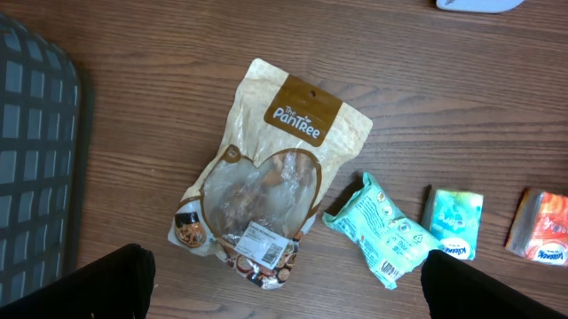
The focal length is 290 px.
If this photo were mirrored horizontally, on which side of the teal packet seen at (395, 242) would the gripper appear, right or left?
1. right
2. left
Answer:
1
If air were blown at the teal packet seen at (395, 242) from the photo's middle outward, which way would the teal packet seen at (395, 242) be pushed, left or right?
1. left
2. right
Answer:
2
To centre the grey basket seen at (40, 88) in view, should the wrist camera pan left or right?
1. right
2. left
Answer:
2
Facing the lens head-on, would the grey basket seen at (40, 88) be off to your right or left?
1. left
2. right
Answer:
2
